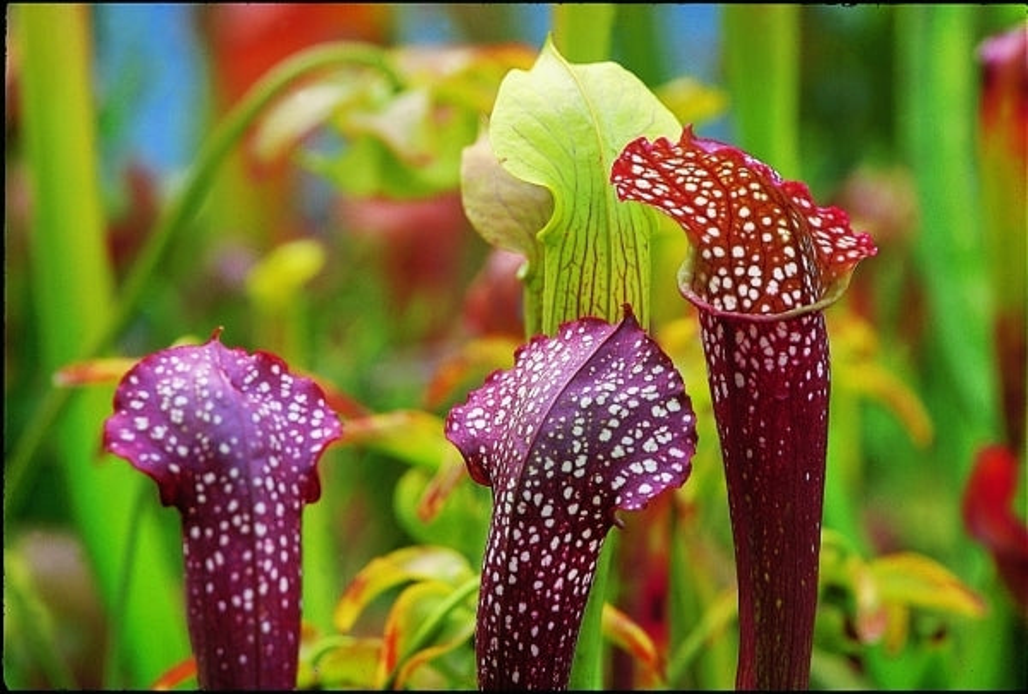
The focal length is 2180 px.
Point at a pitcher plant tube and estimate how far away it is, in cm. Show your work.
Position in the image: (562, 482)
Opposite edges: (501, 688), (627, 311)
Apparent size = √((627 − 501)² + (688 − 311)²) = 397 px
Real size ≈ 8.5 cm
Distance from the camera = focal length × real size / apparent size = 2180 × 8.5 / 397 = 46.7 cm
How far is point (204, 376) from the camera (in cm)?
49.9
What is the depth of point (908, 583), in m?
0.66
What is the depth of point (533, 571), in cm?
46.7
